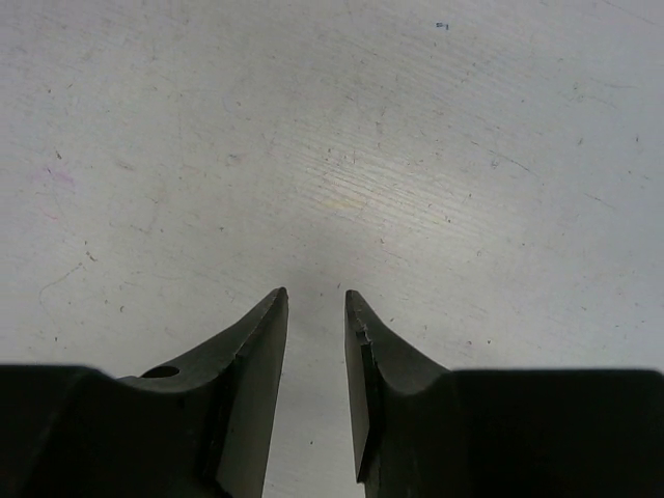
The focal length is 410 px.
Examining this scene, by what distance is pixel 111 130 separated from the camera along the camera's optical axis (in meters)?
0.217

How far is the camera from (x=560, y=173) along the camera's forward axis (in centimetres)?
21.8

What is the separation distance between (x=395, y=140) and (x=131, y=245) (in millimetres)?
155

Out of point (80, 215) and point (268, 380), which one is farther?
point (80, 215)

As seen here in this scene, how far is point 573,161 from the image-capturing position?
8.55 inches

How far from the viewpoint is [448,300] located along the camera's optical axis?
0.732ft

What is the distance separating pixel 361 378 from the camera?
0.096m

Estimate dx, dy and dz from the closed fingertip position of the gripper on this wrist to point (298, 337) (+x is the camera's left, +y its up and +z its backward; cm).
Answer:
(1.3, -2.9, -7.6)

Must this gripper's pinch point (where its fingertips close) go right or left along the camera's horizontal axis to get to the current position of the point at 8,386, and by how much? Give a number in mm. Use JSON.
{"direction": "left", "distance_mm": 21}

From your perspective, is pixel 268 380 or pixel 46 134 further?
pixel 46 134

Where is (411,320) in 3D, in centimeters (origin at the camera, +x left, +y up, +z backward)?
(-4.4, -3.6, -22.4)

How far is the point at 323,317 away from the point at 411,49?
15.1cm

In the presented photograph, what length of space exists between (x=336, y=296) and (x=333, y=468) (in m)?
0.100

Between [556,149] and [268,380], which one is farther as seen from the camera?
[556,149]

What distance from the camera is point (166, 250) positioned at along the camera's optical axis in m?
0.222

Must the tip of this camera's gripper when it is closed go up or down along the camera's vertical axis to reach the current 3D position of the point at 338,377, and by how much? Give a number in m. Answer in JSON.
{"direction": "down", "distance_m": 0.051}

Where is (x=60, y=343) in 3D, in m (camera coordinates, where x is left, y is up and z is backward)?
(0.153, -0.050, -0.226)

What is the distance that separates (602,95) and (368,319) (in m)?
0.196

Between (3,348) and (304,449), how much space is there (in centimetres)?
17.9

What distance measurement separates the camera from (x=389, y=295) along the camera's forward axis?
8.79 inches

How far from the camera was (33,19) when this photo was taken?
0.213 meters

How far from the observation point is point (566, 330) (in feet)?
0.734

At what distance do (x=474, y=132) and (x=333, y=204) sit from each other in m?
0.085

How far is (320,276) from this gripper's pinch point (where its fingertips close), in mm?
73

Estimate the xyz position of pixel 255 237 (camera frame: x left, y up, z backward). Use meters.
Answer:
(0.042, 0.010, -0.221)
